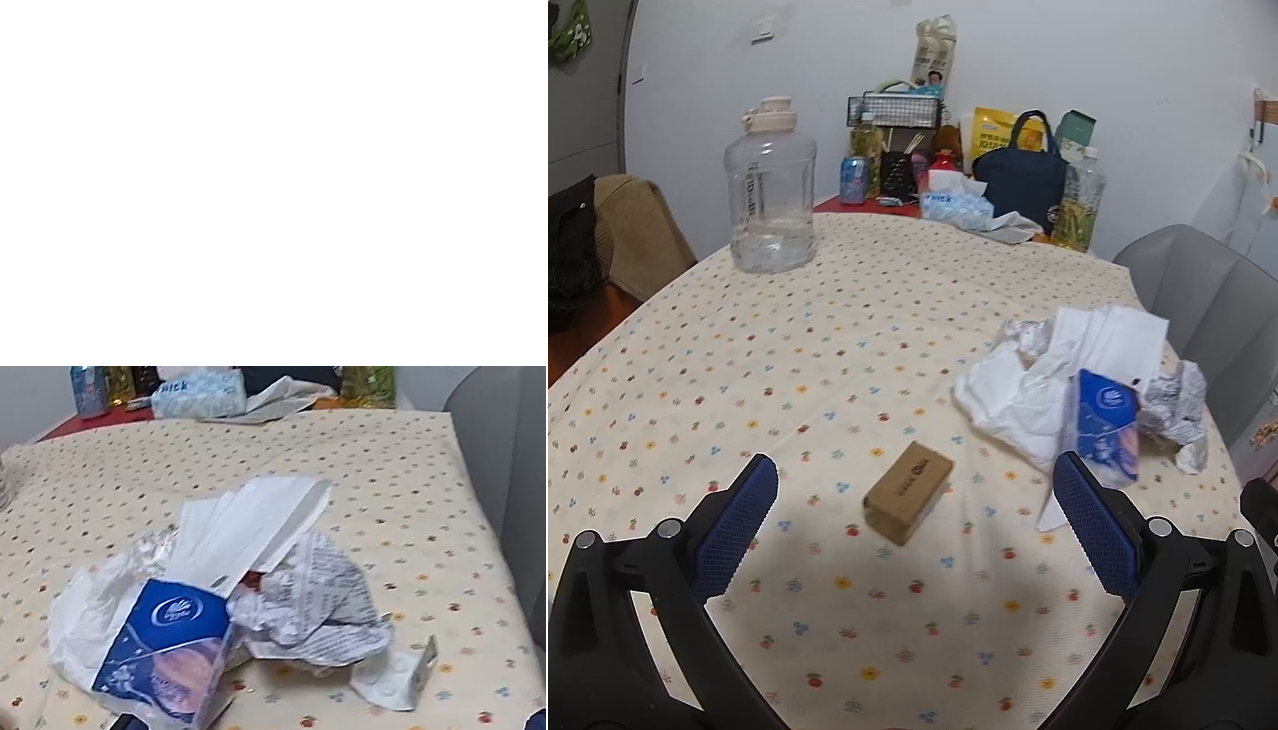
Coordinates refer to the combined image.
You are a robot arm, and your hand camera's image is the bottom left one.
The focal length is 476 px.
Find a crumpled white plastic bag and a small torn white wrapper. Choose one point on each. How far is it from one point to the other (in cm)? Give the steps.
Crumpled white plastic bag: at (85, 614), depth ≈ 23.8 cm
Small torn white wrapper: at (402, 675), depth ≈ 25.3 cm
Offset in the image plane ≈ 17.8 cm
Depth offset = 25.3 - 23.8 = 1.5 cm
Total distance = √(offset in the image plane² + depth offset²) = √(17.8² + 1.5²) = 17.9 cm
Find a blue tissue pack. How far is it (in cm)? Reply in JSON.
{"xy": [169, 657], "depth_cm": 20.6}
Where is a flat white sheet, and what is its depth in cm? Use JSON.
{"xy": [259, 521], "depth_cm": 26.2}
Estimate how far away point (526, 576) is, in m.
0.71
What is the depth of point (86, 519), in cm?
42.0
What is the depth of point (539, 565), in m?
0.69
